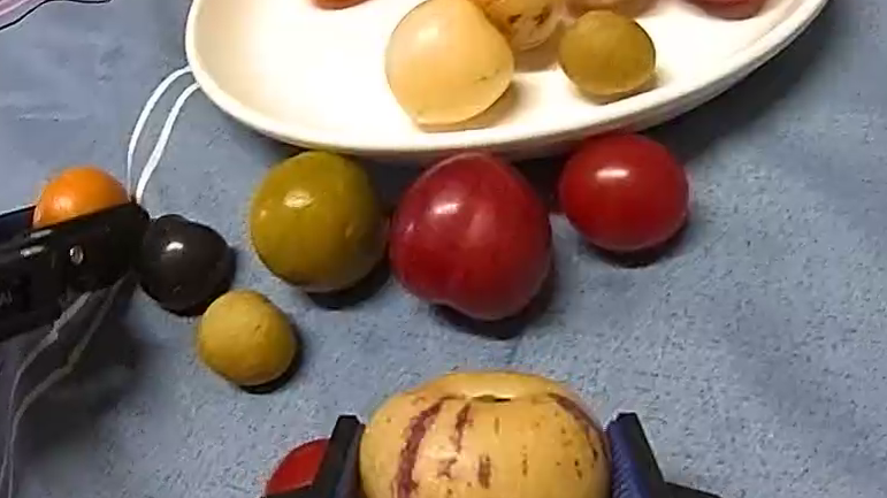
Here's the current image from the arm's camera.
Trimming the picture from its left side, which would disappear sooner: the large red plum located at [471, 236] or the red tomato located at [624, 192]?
the large red plum

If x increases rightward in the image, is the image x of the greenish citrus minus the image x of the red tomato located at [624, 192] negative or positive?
negative

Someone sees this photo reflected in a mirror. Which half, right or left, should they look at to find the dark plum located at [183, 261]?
right

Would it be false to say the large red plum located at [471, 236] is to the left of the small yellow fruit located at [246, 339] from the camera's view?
yes

